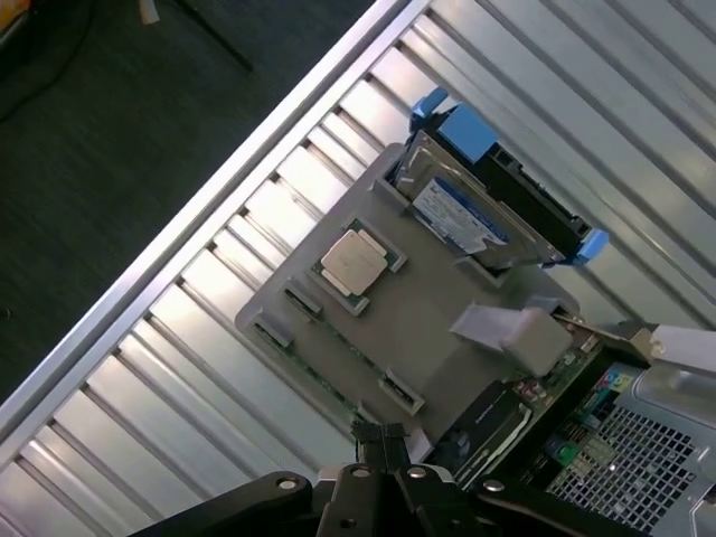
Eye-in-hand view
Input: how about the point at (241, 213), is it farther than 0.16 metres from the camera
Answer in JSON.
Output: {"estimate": true}
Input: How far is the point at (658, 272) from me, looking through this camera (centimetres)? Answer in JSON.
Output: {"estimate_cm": 38.7}
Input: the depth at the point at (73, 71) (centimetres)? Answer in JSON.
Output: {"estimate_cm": 123.9}
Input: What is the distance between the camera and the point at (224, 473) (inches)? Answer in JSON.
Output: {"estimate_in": 14.5}
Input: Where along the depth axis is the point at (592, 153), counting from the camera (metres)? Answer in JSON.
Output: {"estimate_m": 0.389}
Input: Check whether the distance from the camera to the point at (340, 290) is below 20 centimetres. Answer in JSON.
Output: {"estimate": false}
